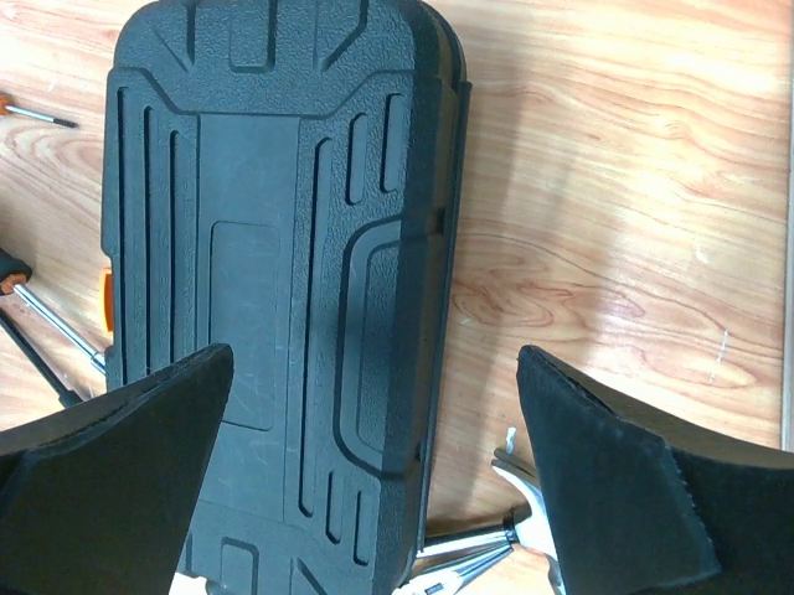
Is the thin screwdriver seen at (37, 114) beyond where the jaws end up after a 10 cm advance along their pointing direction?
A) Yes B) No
A
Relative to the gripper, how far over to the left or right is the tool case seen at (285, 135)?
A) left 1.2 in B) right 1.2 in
A
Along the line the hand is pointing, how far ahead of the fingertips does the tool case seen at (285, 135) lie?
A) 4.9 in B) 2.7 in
B
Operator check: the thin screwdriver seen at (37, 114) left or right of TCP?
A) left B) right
A
